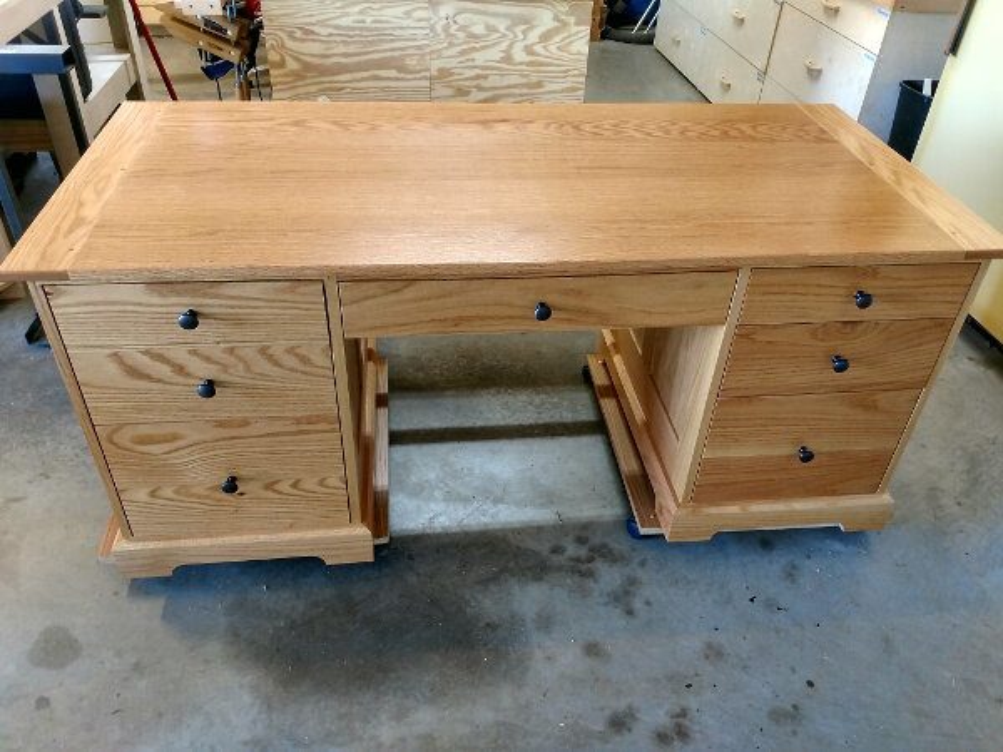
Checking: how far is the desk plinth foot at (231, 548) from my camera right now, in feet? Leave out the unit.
6.6
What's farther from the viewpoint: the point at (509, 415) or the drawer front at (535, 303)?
point at (509, 415)
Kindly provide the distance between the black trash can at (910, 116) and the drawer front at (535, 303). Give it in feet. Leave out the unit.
6.5
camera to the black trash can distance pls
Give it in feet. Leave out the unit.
10.6
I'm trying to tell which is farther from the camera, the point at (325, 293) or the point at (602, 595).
point at (602, 595)
